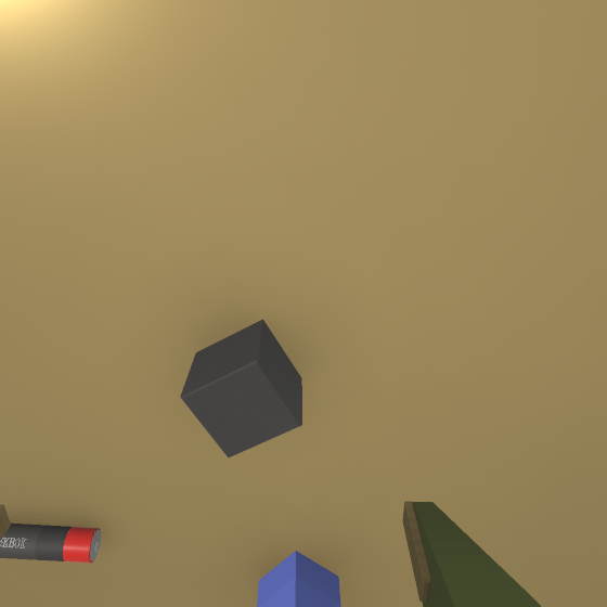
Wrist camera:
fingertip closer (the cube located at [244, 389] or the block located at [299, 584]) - The cube
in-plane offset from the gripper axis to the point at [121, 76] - Left 38 mm, then up 66 mm
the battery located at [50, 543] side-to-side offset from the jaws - Left 94 mm
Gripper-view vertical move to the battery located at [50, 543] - Down
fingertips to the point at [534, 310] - 149 mm
